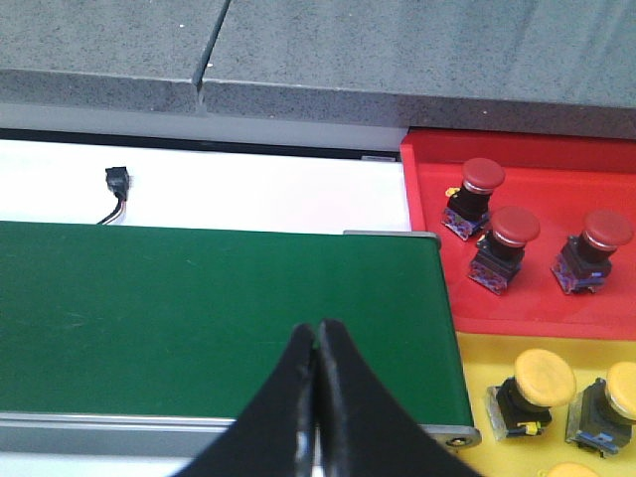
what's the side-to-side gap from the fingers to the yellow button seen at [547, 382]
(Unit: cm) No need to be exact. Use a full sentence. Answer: The left/right displacement of the yellow button seen at [547, 382] relative to the tool tip is 14 centimetres to the right.
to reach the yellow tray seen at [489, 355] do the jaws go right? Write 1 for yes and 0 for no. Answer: 1
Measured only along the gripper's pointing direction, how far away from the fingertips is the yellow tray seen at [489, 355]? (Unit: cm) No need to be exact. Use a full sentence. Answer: In the gripper's forward direction, the gap from the tips to the yellow tray seen at [489, 355] measures 23 centimetres.
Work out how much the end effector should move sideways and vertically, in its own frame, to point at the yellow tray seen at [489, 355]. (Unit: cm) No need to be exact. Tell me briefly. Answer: Move 13 centimetres to the right and 16 centimetres down.
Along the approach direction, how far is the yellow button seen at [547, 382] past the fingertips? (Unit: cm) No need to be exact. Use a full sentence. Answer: To be level with the yellow button seen at [547, 382], the gripper must still advance 15 centimetres.
